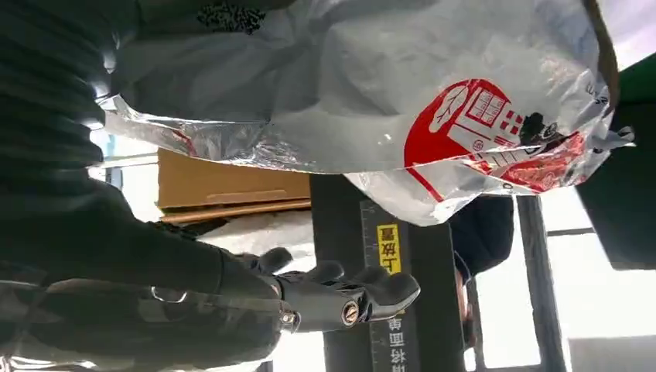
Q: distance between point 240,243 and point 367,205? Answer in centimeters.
~18.1 cm.
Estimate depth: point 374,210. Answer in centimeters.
~39.9 cm.
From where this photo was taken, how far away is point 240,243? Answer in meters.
~0.452 m.
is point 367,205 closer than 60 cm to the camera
Yes.
